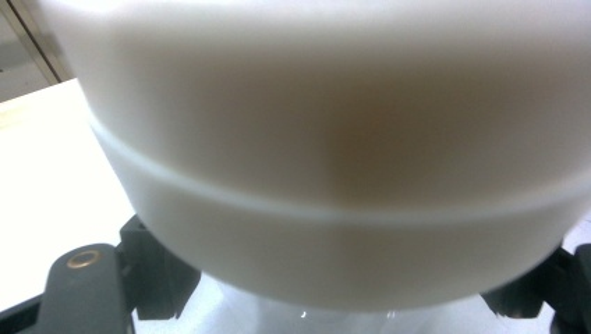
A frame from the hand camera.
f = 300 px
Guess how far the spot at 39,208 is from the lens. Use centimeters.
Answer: 16
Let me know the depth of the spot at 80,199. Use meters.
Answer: 0.16
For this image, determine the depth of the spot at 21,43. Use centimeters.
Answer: 100
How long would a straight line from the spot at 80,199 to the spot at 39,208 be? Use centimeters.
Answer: 2
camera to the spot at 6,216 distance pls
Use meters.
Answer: 0.15
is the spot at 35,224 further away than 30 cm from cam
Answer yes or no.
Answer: No
